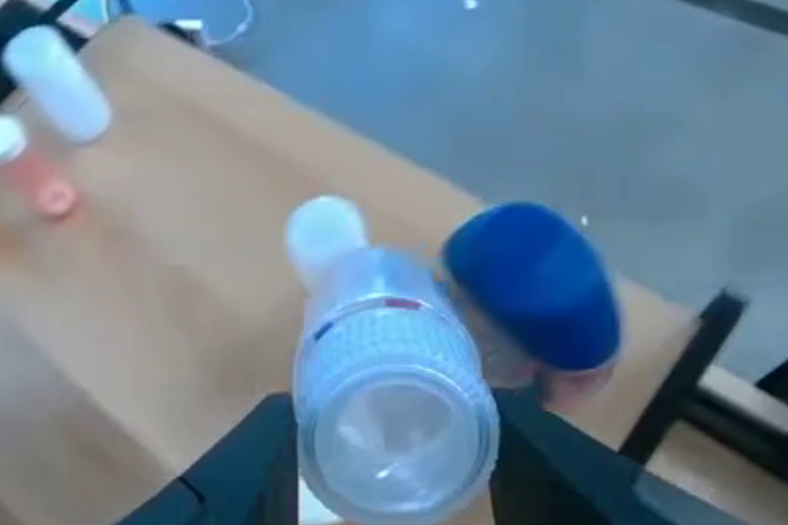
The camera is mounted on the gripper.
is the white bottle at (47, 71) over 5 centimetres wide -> Nope
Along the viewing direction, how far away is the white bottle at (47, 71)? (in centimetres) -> 35.1 centimetres from the camera.
